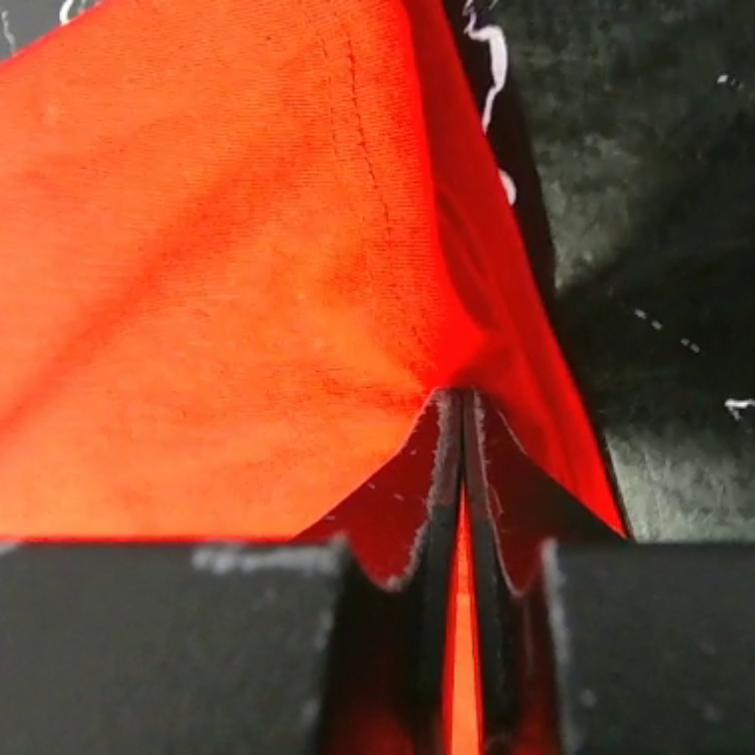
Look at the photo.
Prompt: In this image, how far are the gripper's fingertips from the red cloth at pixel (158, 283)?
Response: 7.2 centimetres

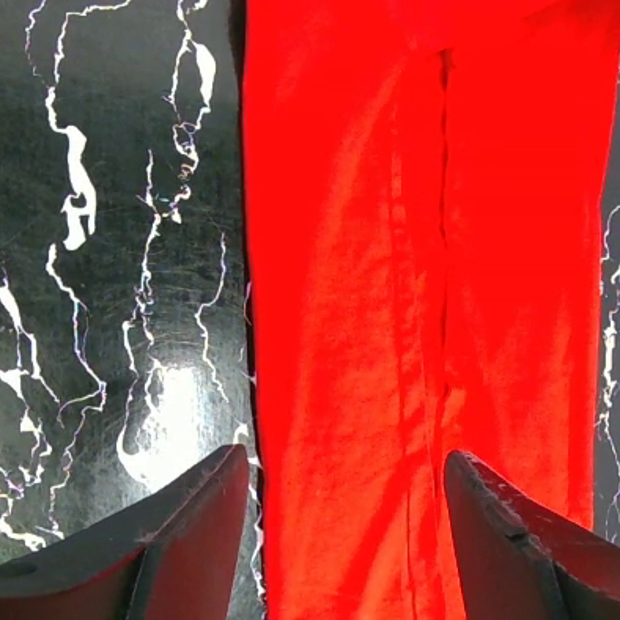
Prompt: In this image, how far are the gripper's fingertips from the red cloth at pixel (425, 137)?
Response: 24.8 centimetres

